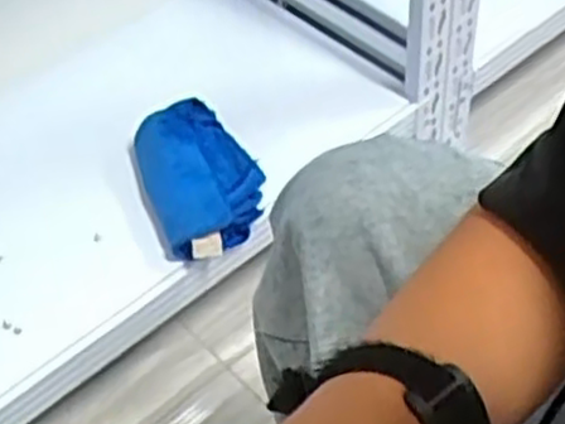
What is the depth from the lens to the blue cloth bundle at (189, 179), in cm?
96.4
